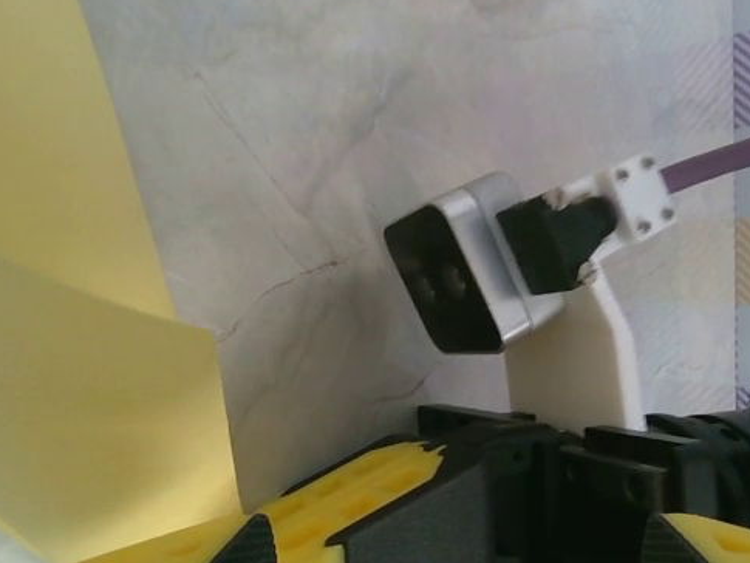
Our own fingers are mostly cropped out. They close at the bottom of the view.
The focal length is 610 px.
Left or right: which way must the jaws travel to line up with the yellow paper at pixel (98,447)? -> Left
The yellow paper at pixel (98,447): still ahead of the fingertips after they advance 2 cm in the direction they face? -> Yes
